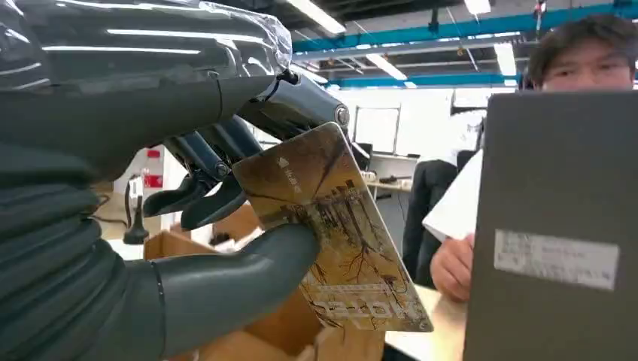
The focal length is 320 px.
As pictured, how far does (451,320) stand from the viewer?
409mm

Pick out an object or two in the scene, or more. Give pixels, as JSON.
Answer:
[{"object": "gold card", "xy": [332, 226]}]

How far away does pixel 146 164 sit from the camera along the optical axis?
0.811 metres

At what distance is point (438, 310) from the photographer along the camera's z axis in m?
0.432

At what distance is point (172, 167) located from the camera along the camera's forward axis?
1.788ft
